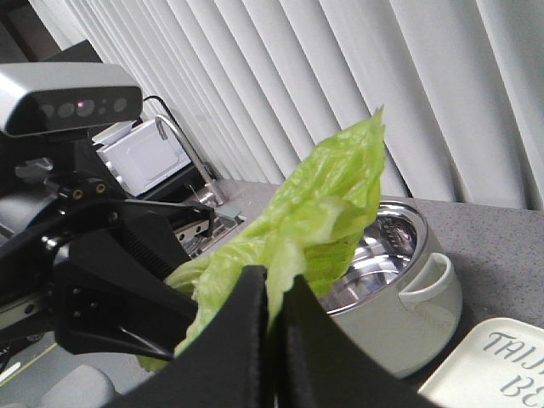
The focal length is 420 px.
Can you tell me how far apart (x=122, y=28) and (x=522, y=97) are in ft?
4.775

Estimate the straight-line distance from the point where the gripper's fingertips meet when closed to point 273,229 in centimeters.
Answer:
2.3

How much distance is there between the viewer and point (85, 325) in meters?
0.187

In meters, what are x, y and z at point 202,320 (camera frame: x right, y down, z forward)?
(-0.022, 0.042, 0.136)

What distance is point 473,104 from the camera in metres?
0.636

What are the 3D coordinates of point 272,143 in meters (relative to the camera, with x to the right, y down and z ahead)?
(0.003, -0.145, 1.268)

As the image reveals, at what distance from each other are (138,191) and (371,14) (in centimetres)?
137.2

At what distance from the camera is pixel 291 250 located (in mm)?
116

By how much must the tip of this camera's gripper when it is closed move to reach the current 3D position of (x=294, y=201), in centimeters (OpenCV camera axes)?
(0.7, -2.7, 1.4)

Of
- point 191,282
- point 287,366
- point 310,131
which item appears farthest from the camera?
point 310,131

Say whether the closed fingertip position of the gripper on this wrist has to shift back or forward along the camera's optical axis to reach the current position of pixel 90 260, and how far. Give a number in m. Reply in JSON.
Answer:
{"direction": "forward", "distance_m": 0.054}

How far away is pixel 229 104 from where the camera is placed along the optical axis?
4.332 feet

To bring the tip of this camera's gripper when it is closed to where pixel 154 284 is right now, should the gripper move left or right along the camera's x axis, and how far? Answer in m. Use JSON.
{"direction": "left", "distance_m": 0.048}

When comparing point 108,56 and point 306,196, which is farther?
point 108,56

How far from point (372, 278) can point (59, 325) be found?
52.1 centimetres

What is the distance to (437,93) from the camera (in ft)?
2.145

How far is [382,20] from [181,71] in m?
0.909

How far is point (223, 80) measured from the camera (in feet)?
4.147

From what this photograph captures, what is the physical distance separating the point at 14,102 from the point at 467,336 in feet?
1.730

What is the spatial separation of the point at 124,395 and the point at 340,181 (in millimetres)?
89

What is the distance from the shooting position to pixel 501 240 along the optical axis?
658 mm

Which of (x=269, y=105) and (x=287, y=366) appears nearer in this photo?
(x=287, y=366)

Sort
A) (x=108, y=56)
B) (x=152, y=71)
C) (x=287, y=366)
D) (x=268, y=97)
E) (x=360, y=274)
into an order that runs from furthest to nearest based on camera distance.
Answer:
1. (x=108, y=56)
2. (x=152, y=71)
3. (x=268, y=97)
4. (x=360, y=274)
5. (x=287, y=366)

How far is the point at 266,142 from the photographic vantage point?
4.246 feet

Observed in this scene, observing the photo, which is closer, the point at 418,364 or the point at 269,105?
the point at 418,364

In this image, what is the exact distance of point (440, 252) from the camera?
0.510 metres

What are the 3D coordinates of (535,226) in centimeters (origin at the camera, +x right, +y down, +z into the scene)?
(40.4, 5.4, 64.8)
